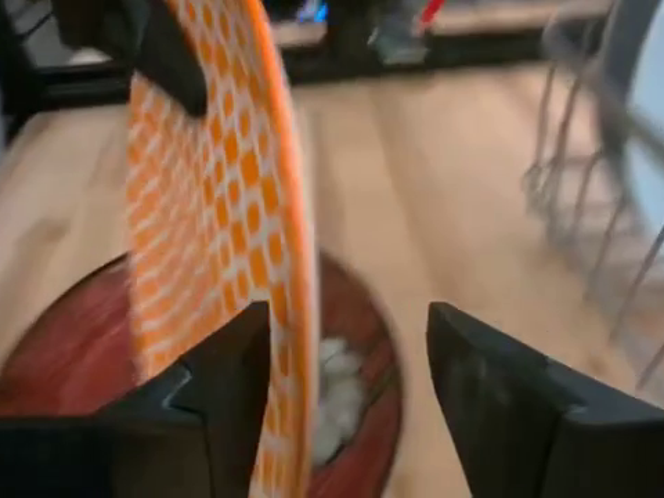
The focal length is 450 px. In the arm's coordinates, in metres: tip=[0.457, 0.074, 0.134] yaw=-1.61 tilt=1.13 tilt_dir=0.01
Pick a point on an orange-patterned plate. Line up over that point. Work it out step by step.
Orange-patterned plate: pixel (219, 209)
Going straight down, the gripper lands at: (374, 482)
Offset right in the image ≈ -0.045 m
Offset up in the image ≈ 0.050 m
Image right, in the arm's axes = (cos(yaw), sin(yaw)) = (cos(-1.61), sin(-1.61)) = (-0.039, -0.999)
Image up, in the arm's axes = (-sin(yaw), cos(yaw)) = (0.999, -0.039)
Move = offset right · image right + offset up · image up = -0.045 · (-0.039, -0.999) + 0.050 · (0.999, -0.039) = (0.052, 0.043) m
New position = tip + move = (0.457, 0.074) + (0.052, 0.043) = (0.509, 0.117) m
Distance to move = √(0.052² + 0.043²) = 0.067 m
Lined up before the move (within 0.02 m)? 0.067 ≥ 0.02, so no
